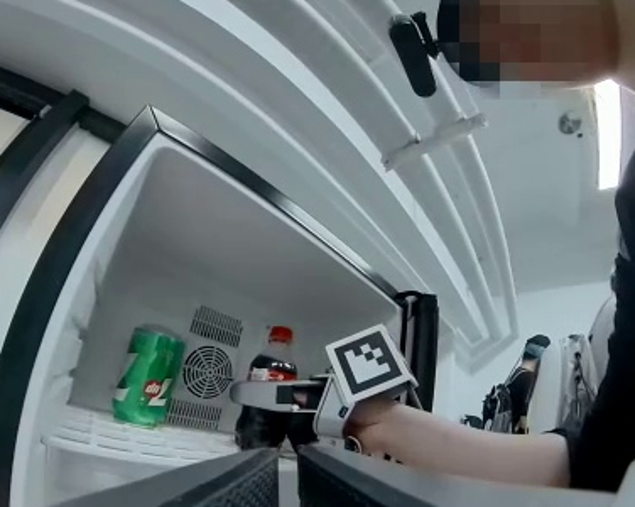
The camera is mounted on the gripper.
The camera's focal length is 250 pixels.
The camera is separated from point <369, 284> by 13 inches.
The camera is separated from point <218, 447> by 8 inches.
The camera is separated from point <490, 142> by 83 inches.
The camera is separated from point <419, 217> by 54 inches.
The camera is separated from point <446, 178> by 49 inches.
